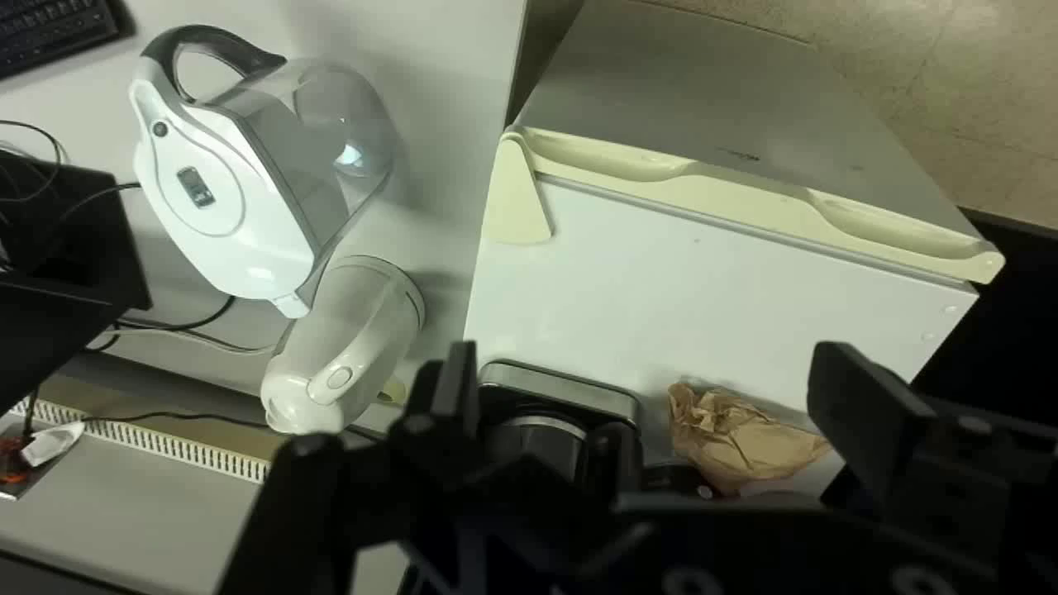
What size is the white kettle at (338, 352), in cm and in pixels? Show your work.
Real size: about 25.5 cm
Edge pixels: (289, 432), (393, 266)
Size in the image = sqrt((393 - 289)^2 + (432 - 266)^2) = 196 px
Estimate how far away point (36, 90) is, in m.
0.81
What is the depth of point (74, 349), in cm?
70.1
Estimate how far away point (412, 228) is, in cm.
80.9
